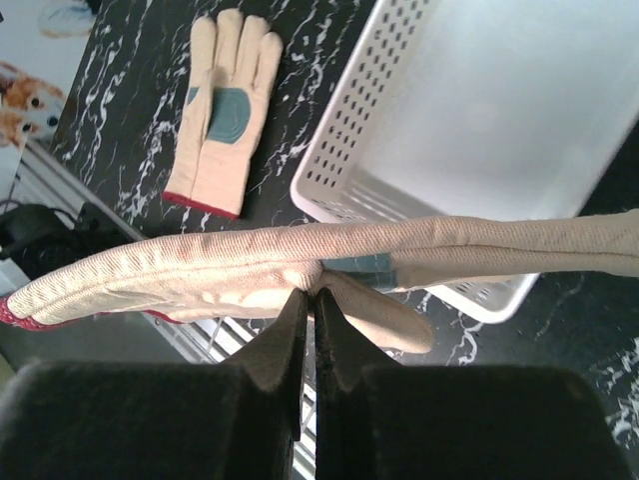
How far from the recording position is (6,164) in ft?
2.27

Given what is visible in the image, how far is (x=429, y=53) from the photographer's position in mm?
380

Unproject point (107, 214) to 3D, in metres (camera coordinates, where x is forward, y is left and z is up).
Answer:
(0.594, 0.325, 0.046)

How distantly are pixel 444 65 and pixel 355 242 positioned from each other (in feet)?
1.06

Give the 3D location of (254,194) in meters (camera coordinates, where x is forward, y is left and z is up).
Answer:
(0.475, 0.080, 0.060)

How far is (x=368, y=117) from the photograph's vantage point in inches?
15.40

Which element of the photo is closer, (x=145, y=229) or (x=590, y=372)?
(x=590, y=372)

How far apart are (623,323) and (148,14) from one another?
2.257 ft

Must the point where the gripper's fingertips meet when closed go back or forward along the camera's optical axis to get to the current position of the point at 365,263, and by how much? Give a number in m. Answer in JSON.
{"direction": "back", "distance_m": 0.019}

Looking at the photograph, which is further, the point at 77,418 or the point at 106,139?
the point at 106,139

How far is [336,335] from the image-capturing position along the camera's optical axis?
94mm

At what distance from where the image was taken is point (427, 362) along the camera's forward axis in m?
0.38

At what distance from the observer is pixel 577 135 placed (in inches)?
12.67

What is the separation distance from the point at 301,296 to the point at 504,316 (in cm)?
20.2

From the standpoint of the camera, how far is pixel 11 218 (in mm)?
455

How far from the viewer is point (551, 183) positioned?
33.1 cm

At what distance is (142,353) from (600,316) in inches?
21.41

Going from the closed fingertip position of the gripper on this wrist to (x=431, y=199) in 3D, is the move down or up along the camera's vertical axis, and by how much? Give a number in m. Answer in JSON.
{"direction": "up", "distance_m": 0.063}

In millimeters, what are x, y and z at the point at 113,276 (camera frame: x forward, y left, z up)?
(140, 75, -12)

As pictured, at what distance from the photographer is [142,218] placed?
0.56 m

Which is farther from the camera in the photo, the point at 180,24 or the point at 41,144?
the point at 41,144

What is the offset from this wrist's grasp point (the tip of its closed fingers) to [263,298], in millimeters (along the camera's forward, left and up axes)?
(4, 20, -2)

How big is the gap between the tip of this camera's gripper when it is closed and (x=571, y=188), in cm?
27.4

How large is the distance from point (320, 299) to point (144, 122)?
1.789ft

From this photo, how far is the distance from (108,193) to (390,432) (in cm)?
66.3

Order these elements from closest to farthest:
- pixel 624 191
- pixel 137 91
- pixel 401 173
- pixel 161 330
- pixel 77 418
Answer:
pixel 77 418
pixel 624 191
pixel 401 173
pixel 161 330
pixel 137 91

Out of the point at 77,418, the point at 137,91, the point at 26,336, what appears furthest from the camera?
the point at 26,336
